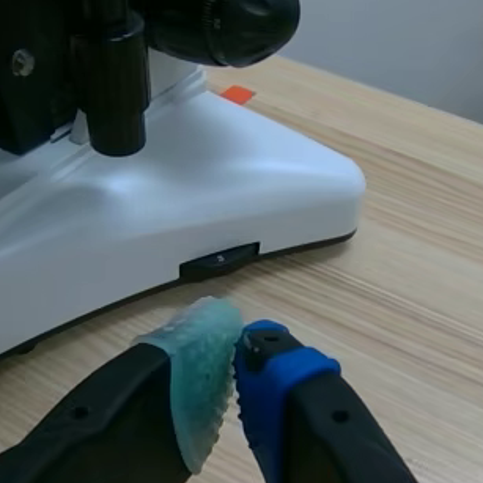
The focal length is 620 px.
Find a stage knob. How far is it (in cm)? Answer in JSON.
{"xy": [115, 90], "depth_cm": 21.3}
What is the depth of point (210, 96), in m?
0.32
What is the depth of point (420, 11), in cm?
118.2
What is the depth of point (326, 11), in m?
1.24
